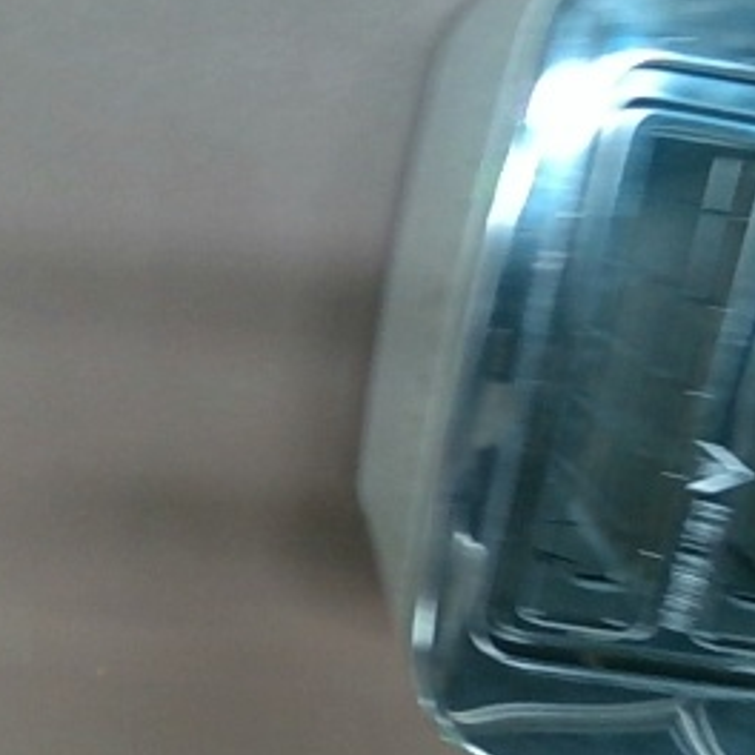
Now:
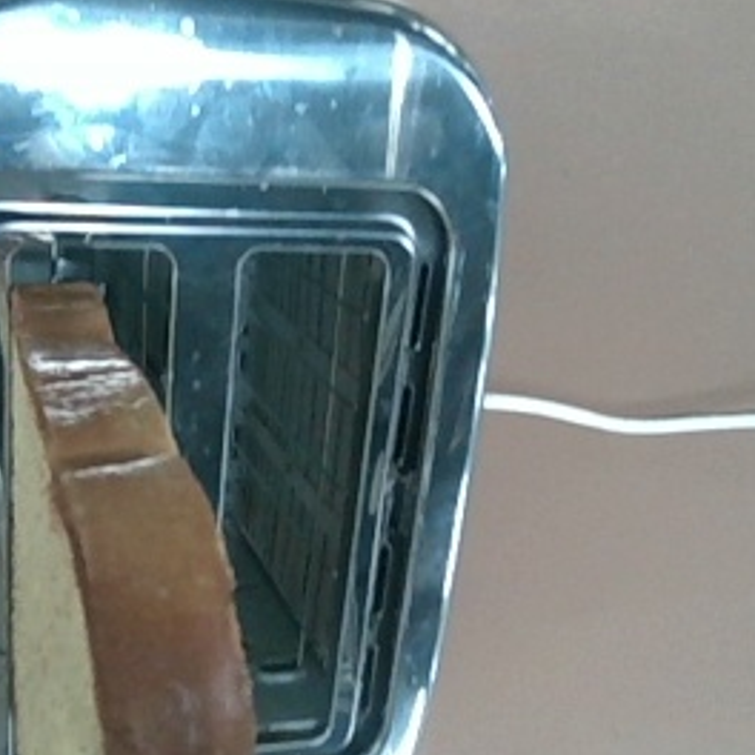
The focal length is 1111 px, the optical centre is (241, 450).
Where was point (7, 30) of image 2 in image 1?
out of view
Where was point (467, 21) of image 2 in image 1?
out of view
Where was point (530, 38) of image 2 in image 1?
out of view
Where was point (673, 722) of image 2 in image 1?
out of view
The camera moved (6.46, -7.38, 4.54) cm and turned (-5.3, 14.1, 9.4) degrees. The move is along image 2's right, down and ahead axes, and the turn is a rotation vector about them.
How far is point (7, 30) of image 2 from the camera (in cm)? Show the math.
In image 1: out of view, so can't triangulate
Estimated depth ≈ 22.6 cm
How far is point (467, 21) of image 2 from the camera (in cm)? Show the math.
In image 1: out of view, so can't triangulate
Estimated depth ≈ 43.6 cm
